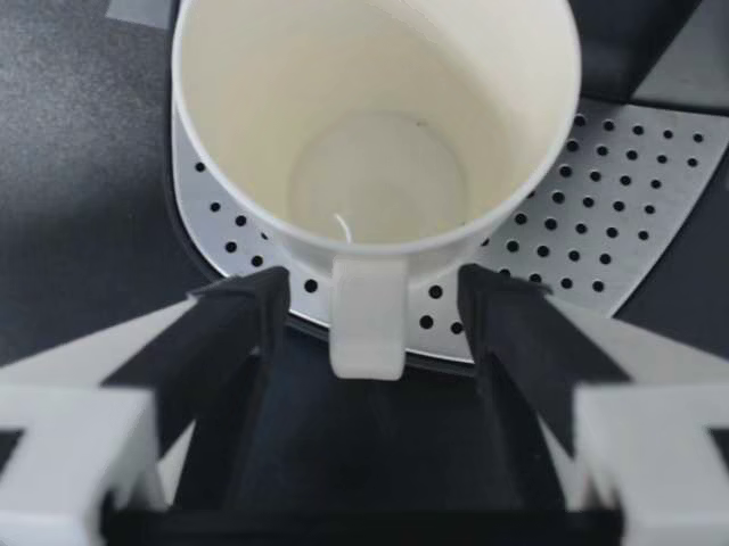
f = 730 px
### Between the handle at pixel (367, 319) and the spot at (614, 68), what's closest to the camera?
It looks like the handle at pixel (367, 319) is nearer.

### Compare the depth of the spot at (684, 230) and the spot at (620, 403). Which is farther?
The spot at (684, 230) is more distant.

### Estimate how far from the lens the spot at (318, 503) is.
The camera is 0.236 metres from the spot at (318, 503).

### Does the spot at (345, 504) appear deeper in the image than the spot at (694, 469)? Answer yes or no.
yes

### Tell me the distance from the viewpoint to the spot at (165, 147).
The spot at (165, 147) sits about 0.230 metres away.

